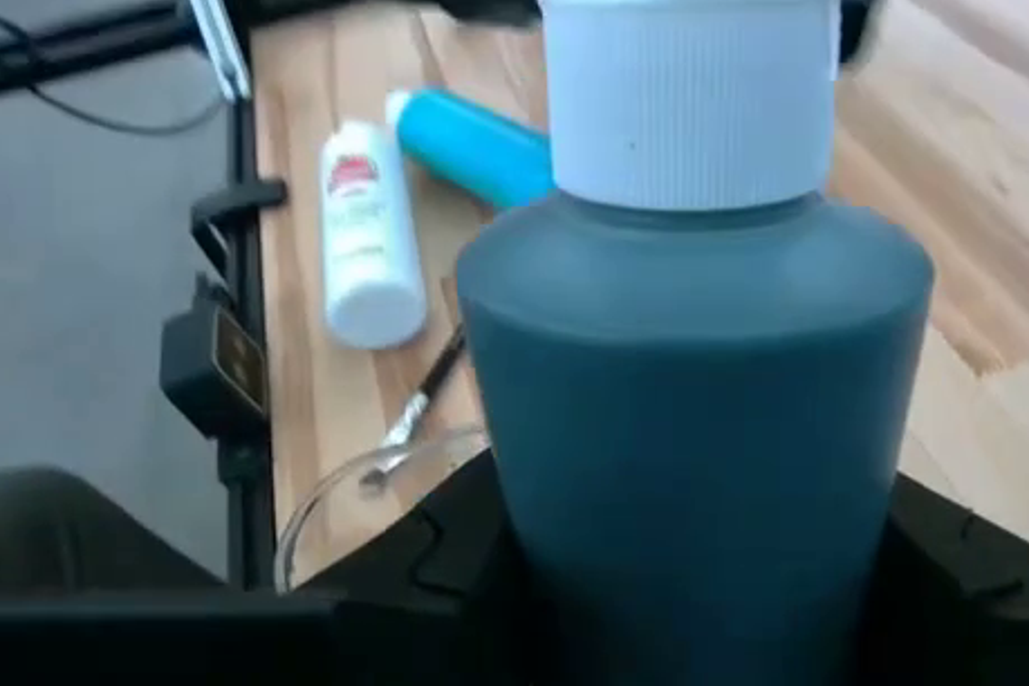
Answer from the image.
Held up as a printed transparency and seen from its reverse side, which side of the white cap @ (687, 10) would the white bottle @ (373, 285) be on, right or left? right
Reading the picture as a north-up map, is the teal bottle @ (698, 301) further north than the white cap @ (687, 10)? no
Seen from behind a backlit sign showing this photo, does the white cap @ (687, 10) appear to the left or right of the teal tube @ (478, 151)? left
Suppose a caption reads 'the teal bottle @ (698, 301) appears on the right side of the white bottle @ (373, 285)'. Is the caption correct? yes
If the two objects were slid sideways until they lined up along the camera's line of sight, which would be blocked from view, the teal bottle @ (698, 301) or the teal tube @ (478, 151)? the teal tube
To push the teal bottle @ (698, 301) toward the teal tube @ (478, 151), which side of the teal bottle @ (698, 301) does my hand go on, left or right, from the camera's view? right
